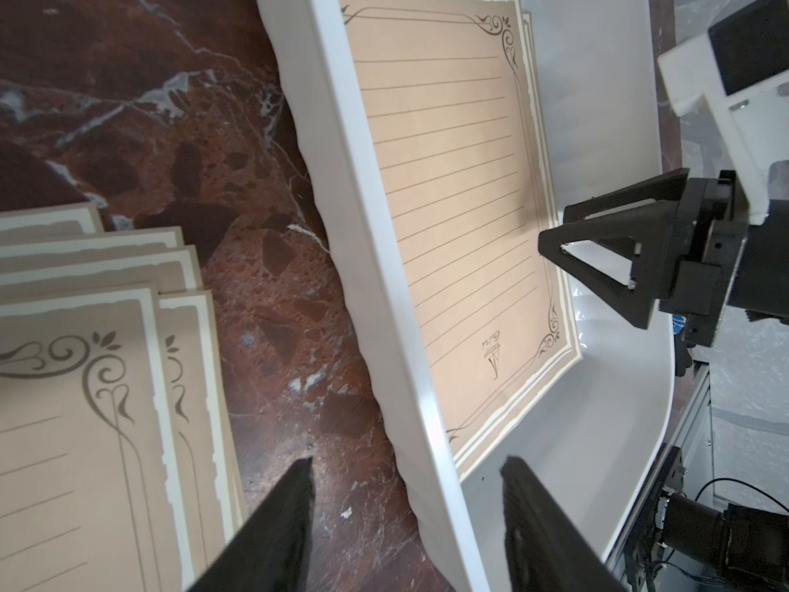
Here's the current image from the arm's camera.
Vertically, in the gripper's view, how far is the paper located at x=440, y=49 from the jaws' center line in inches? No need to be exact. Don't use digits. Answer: Up: four inches
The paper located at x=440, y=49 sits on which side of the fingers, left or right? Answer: Right
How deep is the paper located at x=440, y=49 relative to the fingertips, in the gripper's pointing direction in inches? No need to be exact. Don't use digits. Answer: Seven inches
